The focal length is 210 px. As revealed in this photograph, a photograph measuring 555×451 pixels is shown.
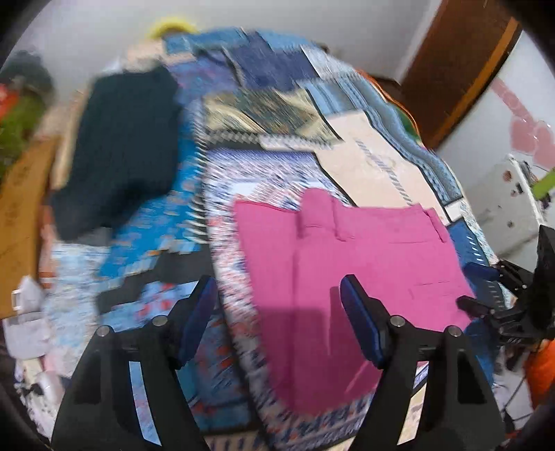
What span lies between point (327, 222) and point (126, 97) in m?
0.38

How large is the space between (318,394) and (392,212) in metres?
0.20

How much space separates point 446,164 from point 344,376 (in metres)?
0.41

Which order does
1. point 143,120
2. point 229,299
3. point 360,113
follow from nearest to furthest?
point 229,299 < point 143,120 < point 360,113

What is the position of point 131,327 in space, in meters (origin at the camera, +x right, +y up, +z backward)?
(-0.125, -0.088, -0.134)

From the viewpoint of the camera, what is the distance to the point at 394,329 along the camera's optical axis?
66mm

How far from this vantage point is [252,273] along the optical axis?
6.30 inches

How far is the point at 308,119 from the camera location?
0.38m

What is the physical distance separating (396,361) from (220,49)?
26.76 inches

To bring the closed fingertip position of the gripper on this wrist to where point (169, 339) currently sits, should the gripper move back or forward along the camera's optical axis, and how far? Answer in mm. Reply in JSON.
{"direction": "back", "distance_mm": 68}

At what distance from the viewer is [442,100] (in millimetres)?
1262

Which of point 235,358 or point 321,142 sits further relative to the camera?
point 321,142

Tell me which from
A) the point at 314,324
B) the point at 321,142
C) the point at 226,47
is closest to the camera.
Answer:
the point at 314,324

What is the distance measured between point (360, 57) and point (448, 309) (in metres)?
2.09

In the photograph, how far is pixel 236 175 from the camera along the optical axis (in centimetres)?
24.9

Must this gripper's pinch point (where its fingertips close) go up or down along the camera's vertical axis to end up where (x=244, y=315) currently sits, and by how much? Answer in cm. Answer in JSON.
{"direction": "down", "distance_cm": 3.0}

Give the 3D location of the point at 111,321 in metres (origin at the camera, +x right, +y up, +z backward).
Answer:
(-0.168, -0.098, -0.148)

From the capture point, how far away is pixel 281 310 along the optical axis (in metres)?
0.14

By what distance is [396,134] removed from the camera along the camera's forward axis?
0.37 metres

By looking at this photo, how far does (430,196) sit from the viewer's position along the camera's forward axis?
10.83 inches

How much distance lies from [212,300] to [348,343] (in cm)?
9.1

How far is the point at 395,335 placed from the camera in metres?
0.06

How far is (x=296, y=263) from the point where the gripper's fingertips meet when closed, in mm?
31

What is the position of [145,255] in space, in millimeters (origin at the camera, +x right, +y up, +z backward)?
(-127, -30, -174)

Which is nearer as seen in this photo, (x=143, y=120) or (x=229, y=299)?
(x=229, y=299)

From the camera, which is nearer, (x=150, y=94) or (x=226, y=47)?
(x=150, y=94)

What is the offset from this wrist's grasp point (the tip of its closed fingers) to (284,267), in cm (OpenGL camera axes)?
(0.5, 0.2, -2.7)
